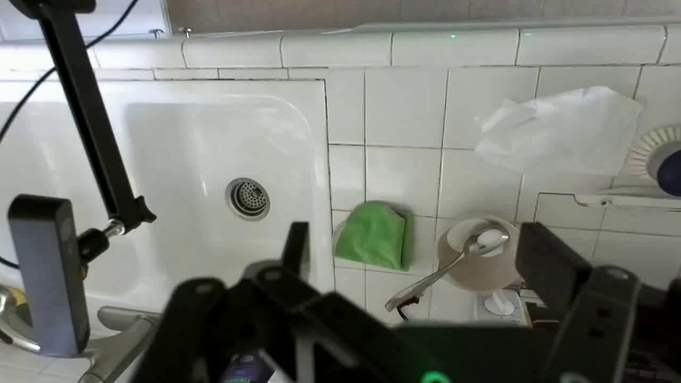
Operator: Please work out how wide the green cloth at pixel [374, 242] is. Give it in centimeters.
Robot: Looks like 11 cm.
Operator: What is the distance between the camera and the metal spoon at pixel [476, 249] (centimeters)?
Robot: It's 57 cm away.
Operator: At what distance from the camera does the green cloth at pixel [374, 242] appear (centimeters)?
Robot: About 62 cm from the camera.
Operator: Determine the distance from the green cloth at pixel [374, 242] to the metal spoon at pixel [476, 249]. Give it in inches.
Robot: ~6 in
